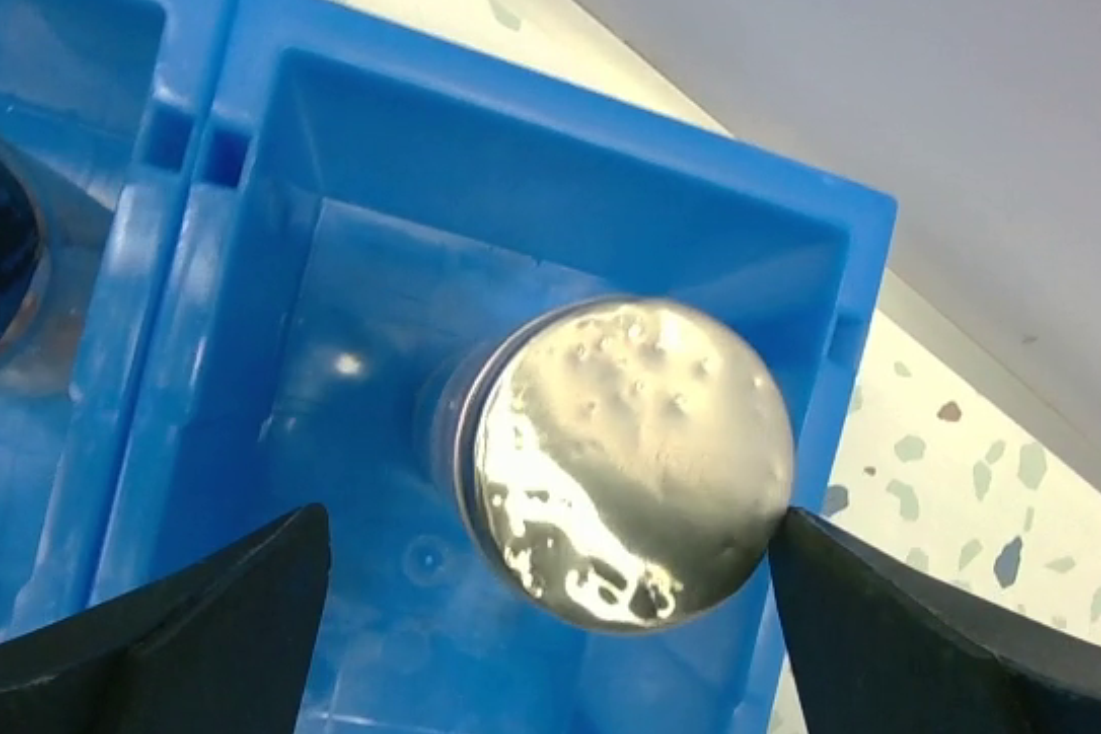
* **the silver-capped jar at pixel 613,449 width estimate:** 6 centimetres
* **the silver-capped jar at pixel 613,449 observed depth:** 13 centimetres
